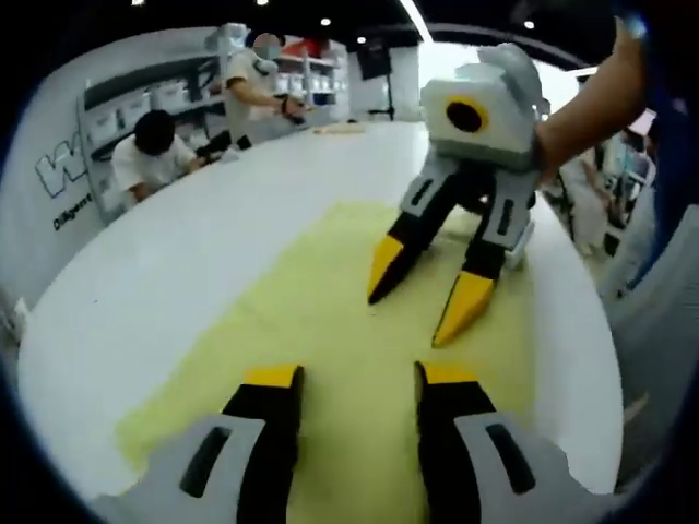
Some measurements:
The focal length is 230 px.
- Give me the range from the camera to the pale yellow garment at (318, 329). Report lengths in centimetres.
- Approximately 15.9 centimetres.
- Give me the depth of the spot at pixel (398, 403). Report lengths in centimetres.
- Approximately 11.1 centimetres.
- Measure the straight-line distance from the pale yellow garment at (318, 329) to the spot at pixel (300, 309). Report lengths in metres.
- Approximately 0.025 metres.
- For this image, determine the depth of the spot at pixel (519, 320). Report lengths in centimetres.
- Approximately 14.0 centimetres.
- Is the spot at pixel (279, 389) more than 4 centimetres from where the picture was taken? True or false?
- True.
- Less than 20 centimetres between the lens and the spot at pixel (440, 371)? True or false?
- True.
